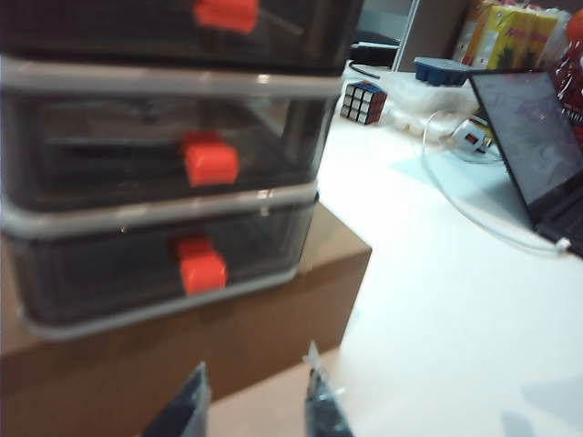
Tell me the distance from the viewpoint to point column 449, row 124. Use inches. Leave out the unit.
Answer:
30.0
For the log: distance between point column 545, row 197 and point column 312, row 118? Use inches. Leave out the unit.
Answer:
19.9
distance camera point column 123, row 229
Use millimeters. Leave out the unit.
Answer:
159
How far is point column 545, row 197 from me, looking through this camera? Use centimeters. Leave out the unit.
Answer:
56.7
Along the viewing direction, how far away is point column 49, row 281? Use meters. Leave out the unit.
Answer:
0.154
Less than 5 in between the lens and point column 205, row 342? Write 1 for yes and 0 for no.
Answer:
0
